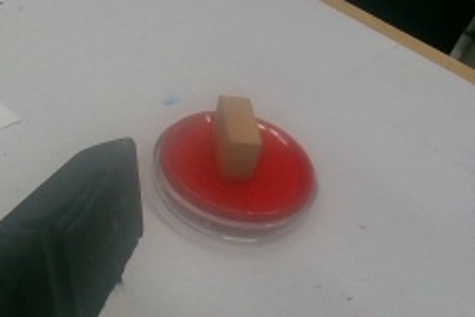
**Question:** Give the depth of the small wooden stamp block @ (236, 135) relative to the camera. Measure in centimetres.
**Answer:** 19.8

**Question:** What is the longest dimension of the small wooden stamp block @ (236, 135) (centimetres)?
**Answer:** 3.9

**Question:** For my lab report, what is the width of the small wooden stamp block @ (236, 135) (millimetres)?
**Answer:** 21

